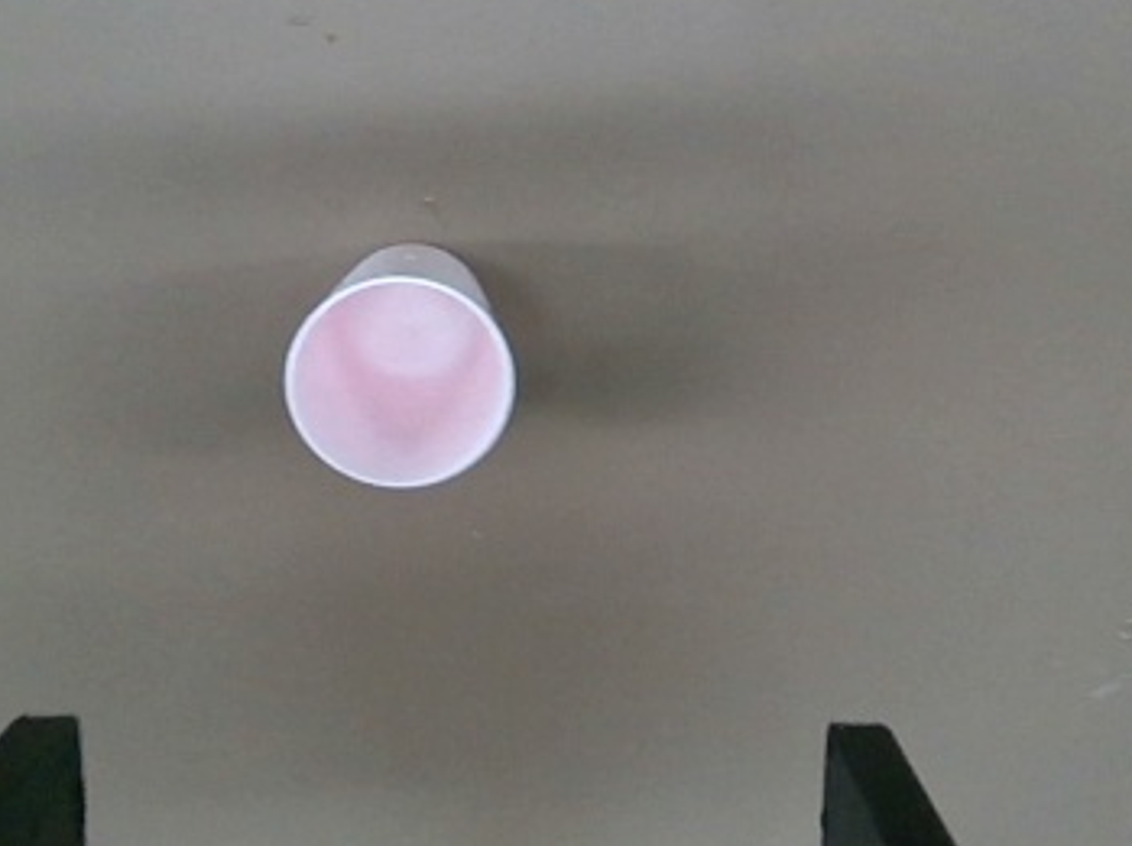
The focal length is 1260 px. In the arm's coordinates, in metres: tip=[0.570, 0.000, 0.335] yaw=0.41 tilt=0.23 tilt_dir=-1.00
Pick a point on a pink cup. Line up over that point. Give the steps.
Pink cup: at (394, 367)
Spot straight below the gripper: (476, 168)
Error right in the picture ≈ -0.035 m
Error up in the picture ≈ -0.078 m
Picture right, in the arm's axes = (cos(yaw), sin(yaw)) = (cos(0.41), sin(0.41)) = (0.917, 0.399)
Picture up, in the arm's axes = (-sin(yaw), cos(yaw)) = (-0.399, 0.917)
Move = error right × picture right + error up × picture up = -0.035 × (0.917, 0.399) + (-0.078) × (-0.399, 0.917) = (-0.001, -0.085) m
Goal = tip + move = (0.570, 0.000) + (-0.001, -0.085) = (0.569, -0.085) m
Distance to move = √((-0.001)² + (-0.085)²) = 0.085 m
Already lined up (within 0.02 m)? 0.085 ≥ 0.02, so no
